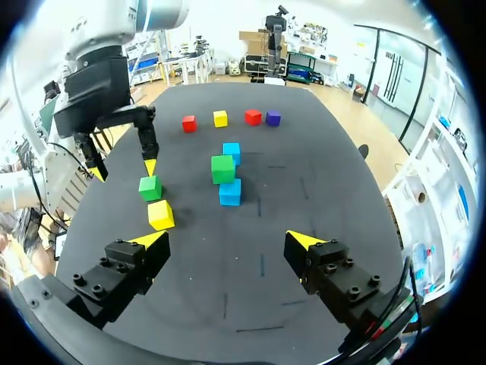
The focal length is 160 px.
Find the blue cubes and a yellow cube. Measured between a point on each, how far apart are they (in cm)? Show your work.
Blue cubes: pixel (230, 192), depth ≈ 22.5 cm
Yellow cube: pixel (161, 214), depth ≈ 19.9 cm
Gap across the image ≈ 9.9 cm
Depth gap = 22.5 − 19.9 = 2.6 cm
Distance = √(gap across the image² + depth gap²) = √(9.9² + 2.6²) = 10.2 cm
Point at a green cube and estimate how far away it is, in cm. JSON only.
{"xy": [149, 187], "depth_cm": 23.1}
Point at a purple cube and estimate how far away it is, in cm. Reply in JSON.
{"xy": [273, 117], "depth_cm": 37.3}
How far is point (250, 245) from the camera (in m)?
0.202
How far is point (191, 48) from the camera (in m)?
1.753
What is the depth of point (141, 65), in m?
3.131
